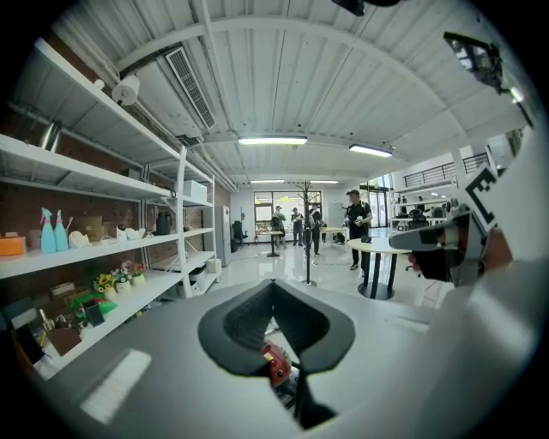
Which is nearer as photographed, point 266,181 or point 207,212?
point 207,212

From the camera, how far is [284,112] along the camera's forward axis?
1687mm

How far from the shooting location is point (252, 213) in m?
4.934

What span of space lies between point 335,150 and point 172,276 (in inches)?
154.33

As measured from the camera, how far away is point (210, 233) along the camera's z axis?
2.808 meters

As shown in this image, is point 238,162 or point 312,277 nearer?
point 312,277

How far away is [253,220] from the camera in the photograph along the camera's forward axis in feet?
16.217

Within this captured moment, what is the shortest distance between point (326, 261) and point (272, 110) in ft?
10.905

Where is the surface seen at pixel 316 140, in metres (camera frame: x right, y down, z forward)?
(0.831, -1.615, 2.210)

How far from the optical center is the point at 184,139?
1.709 m

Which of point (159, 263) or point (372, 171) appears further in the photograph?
point (372, 171)

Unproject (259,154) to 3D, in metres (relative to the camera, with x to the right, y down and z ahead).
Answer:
(-0.358, -1.775, 3.131)

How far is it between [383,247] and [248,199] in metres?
4.491

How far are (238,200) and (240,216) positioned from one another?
0.649 meters

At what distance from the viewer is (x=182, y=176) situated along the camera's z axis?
3.739 ft

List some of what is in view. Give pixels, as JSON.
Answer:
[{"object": "red vacuum cleaner", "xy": [276, 363]}]

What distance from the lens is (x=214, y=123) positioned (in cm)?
155.6

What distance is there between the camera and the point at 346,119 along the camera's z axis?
5.660ft
